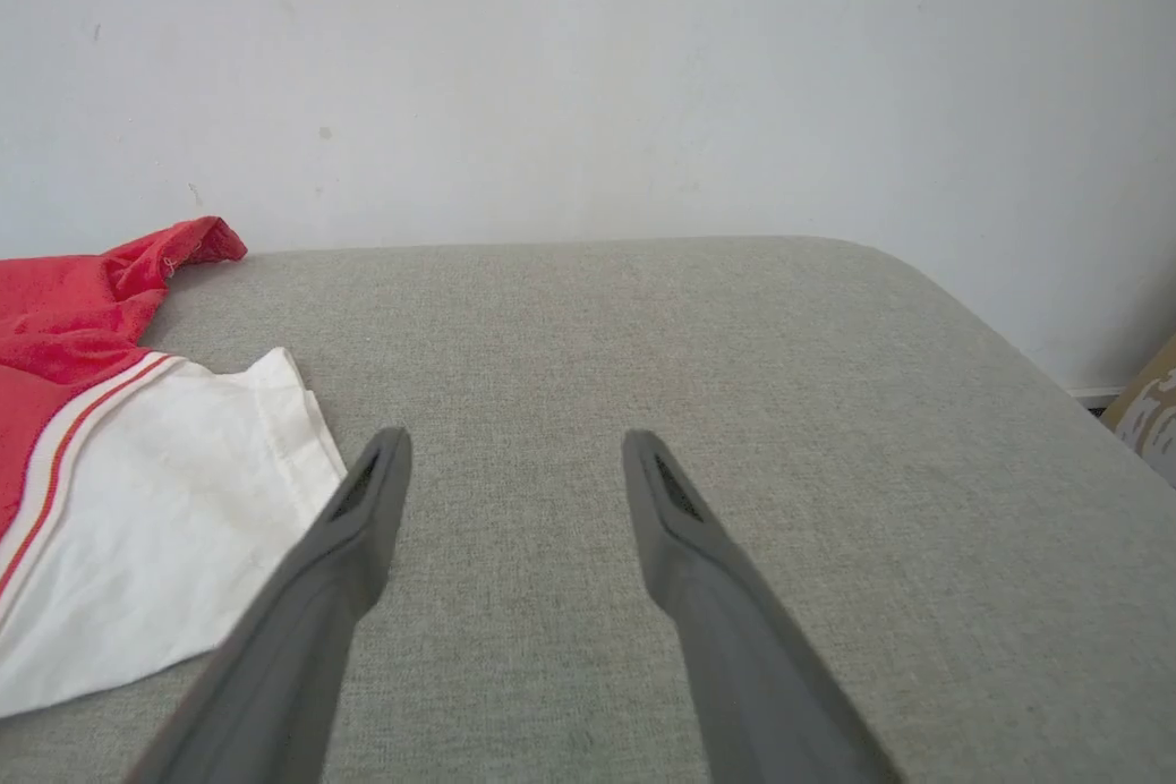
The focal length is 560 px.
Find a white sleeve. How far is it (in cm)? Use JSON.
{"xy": [172, 556], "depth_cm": 18.3}
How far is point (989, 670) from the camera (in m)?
0.169
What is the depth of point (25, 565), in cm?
17.7
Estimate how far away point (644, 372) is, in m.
0.280
